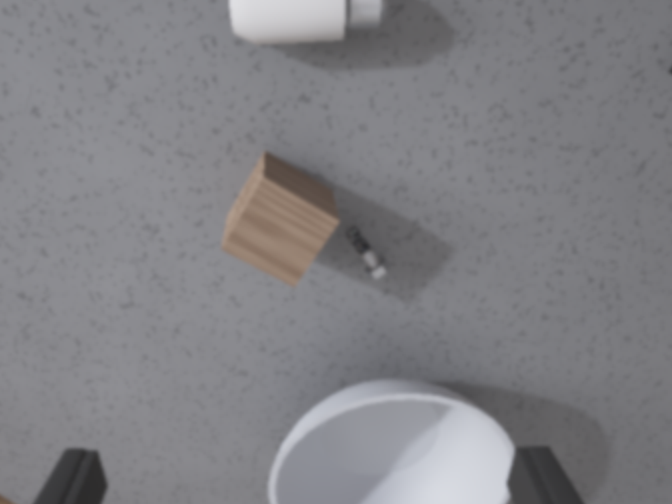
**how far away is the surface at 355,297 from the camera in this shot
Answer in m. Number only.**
0.263

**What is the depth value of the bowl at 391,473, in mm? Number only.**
310

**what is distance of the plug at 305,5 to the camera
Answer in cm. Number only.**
19.1

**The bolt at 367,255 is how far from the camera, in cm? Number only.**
24.5

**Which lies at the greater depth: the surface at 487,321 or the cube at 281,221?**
surface at 487,321

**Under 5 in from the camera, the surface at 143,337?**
no

